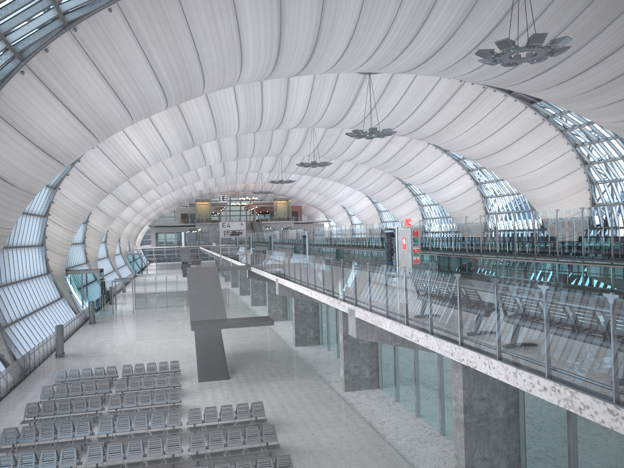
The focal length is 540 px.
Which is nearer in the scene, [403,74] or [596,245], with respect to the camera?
[596,245]

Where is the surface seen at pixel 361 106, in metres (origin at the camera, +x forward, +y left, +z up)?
(46.68, -4.24, 11.03)

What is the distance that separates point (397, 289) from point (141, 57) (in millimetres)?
19021

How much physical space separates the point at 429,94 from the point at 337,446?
116 ft

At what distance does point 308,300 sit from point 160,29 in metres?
13.3

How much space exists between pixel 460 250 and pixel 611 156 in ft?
114

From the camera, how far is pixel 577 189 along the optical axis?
52.5 m

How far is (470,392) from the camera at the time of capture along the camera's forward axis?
1345 cm

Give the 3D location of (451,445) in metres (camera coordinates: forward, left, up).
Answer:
(17.08, -4.40, -6.67)

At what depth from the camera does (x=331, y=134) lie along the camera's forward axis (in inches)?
2498

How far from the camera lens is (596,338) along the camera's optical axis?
17.6 feet

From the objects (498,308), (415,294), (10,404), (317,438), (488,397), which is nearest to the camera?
(498,308)

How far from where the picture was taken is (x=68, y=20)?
20.9 m

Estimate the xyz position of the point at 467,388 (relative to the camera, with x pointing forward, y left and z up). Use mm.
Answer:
(13432, -3855, -3840)

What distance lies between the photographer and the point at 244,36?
2582cm

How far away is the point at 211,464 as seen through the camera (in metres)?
16.0

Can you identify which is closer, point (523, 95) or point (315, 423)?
point (315, 423)

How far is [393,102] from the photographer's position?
1832 inches

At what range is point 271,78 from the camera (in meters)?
33.1

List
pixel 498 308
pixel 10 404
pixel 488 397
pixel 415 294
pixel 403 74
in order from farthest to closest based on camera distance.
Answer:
pixel 403 74, pixel 10 404, pixel 488 397, pixel 415 294, pixel 498 308

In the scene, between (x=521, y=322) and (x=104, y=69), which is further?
(x=104, y=69)

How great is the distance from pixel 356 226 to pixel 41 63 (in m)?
18.0

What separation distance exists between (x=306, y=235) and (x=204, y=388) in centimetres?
1185
